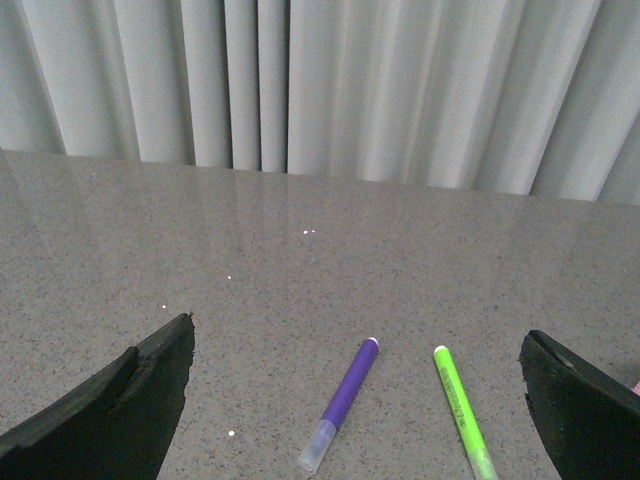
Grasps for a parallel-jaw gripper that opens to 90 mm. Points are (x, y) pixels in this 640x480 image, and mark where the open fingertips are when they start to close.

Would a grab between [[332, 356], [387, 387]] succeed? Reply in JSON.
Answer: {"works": true}

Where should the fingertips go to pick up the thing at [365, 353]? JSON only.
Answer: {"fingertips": [[331, 376], [372, 394]]}

